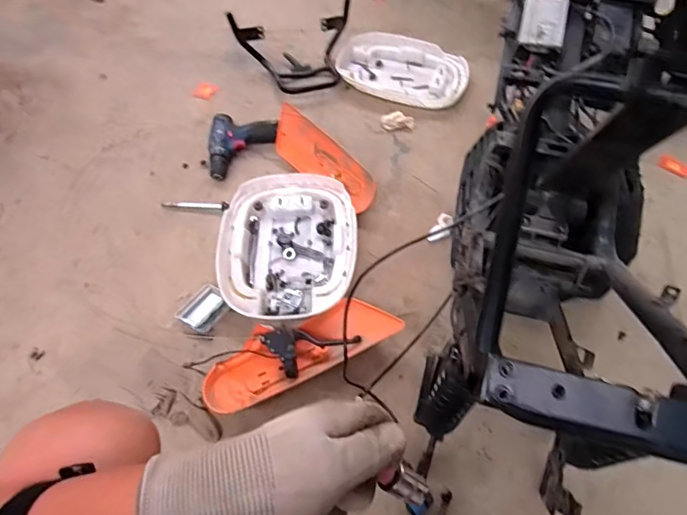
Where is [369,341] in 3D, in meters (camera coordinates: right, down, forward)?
(0.049, 0.149, 0.799)

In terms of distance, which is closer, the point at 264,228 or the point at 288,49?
the point at 264,228

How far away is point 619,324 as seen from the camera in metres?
0.838

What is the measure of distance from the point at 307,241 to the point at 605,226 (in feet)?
1.842

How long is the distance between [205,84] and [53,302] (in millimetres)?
730

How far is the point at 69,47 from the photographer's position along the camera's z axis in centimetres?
142.6

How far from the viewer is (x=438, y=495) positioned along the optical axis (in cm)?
68.2

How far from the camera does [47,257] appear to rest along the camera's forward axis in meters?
0.957

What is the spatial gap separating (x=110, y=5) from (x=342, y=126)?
102.7 centimetres

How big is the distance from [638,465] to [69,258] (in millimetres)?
1107

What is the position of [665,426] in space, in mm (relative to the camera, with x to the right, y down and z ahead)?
(208, 109, 274)

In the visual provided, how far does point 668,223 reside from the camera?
1.056 meters

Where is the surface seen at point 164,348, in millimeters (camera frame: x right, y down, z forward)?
(-324, 166, 845)

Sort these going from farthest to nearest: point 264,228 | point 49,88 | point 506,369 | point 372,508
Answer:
1. point 49,88
2. point 264,228
3. point 372,508
4. point 506,369

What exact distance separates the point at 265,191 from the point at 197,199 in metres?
0.155

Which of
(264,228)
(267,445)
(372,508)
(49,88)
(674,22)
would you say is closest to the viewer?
(267,445)

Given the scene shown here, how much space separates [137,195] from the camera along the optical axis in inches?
41.83

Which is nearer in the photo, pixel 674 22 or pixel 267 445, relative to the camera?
pixel 267 445

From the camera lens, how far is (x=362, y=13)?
1666 mm

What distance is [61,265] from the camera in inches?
36.89

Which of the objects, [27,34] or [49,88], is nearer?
[49,88]

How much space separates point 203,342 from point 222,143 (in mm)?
512

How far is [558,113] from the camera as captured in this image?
71.1 centimetres
